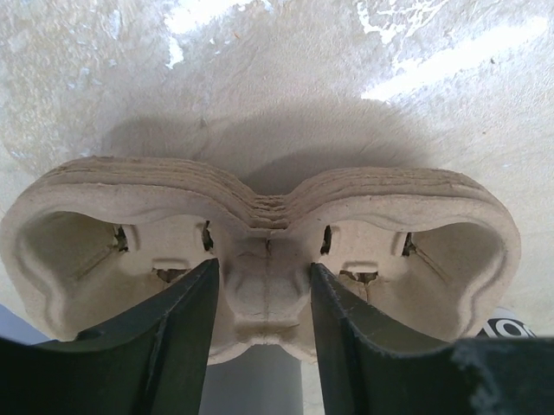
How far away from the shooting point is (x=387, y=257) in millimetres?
192

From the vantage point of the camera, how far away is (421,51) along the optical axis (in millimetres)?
155

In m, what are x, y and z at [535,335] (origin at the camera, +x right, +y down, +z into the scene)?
(0.202, 0.100, 0.266)

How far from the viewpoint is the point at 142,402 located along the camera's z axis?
6.3 cm

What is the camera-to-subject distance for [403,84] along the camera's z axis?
163mm

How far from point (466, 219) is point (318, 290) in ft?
0.213

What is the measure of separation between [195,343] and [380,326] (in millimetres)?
54

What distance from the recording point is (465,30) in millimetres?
150

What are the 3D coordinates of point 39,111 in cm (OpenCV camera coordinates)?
(-12.3, -5.0, 16.9)

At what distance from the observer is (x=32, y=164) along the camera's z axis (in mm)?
186

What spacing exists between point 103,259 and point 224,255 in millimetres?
70

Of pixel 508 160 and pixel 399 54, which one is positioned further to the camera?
pixel 508 160

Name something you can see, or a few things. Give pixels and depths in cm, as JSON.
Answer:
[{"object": "pulp cup carrier", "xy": [260, 216], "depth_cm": 13.8}]

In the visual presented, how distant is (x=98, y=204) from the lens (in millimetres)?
121

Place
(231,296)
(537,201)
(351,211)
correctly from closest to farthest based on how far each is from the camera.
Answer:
1. (351,211)
2. (231,296)
3. (537,201)

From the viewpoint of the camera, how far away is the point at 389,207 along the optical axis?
0.125 m

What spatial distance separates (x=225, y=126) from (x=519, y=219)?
0.189 metres

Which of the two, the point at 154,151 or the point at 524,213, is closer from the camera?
the point at 154,151
